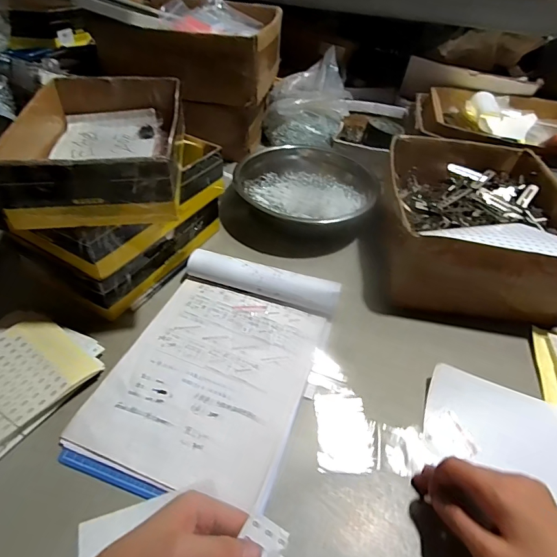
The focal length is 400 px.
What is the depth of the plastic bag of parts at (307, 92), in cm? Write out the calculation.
Opposite edges: (330, 46), (330, 146)
Actual span ≈ 22.2 cm
Apparent span = 146 - 46 = 100 px
Depth = focal length * actual span / apparent span = 400 * 22.2 / 100 = 88.8 cm
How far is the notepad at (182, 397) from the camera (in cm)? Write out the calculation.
Opposite edges: (240, 258), (157, 487)
Actual span ≈ 28.9 cm
Apparent span = sqrt((240 - 157)^2 + (487 - 258)^2) = 244 px
Depth = focal length * actual span / apparent span = 400 * 28.9 / 244 = 47.4 cm
